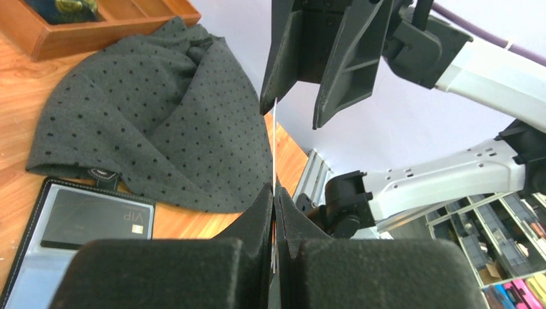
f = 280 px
- Tell me the width of the grey dotted cloth in the real world.
a: 16.1 centimeters
b: 31.7 centimeters
- b: 31.7 centimeters
